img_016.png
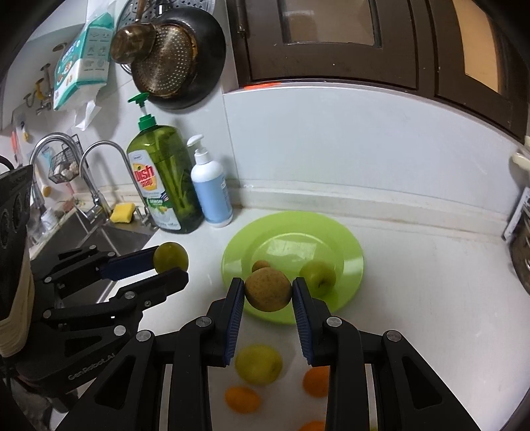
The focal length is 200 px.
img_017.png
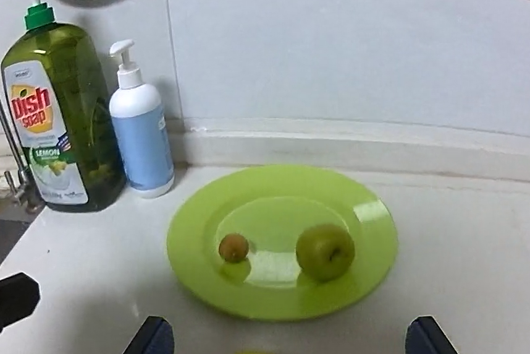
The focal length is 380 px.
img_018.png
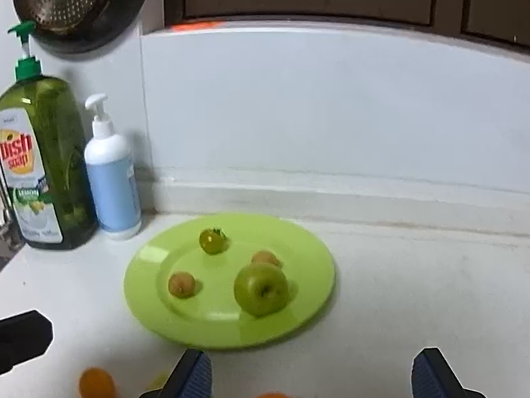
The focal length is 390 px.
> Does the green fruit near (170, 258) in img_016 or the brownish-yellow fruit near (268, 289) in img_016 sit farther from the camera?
Of the green fruit near (170, 258) in img_016 and the brownish-yellow fruit near (268, 289) in img_016, the camera is farther from the green fruit.
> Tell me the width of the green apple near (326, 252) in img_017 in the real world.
The green apple near (326, 252) in img_017 is roughly 50 mm across.
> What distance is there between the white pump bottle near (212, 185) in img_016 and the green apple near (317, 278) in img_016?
The real-world distance between the white pump bottle near (212, 185) in img_016 and the green apple near (317, 278) in img_016 is approximately 236 mm.
